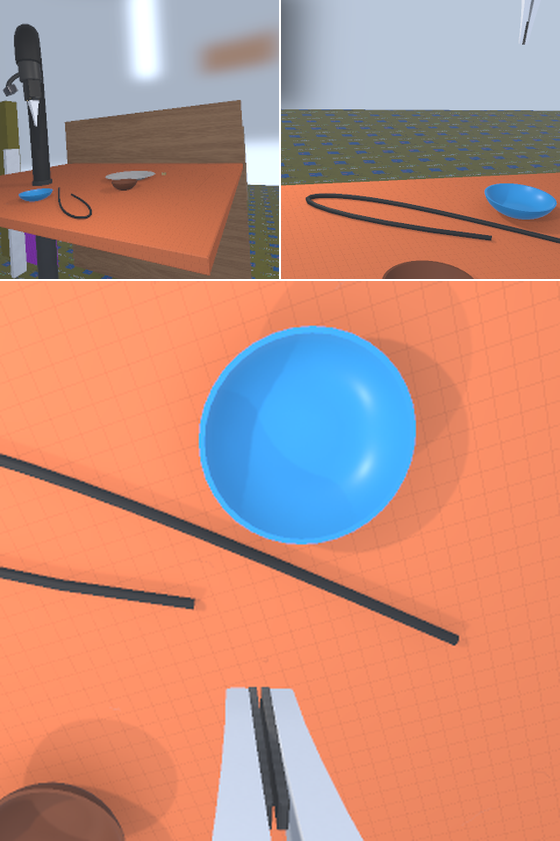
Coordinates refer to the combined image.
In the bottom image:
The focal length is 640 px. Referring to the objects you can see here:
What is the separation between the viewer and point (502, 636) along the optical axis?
1.339 feet

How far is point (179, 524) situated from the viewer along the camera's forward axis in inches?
14.21

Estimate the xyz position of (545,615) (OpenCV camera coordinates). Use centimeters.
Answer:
(15.9, 3.3, 40.5)

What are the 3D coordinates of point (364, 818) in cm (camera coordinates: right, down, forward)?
(6.0, 18.3, 45.6)

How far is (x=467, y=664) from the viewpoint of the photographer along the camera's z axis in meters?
0.414

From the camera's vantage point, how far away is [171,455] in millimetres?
353

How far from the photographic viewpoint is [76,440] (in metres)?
0.347

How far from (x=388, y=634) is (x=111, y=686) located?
17.9cm

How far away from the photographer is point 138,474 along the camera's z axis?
35.6 cm

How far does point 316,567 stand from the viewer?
38.3 cm

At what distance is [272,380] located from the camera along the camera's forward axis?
13.31 inches

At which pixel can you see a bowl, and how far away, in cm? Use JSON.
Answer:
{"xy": [307, 435], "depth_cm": 35.1}
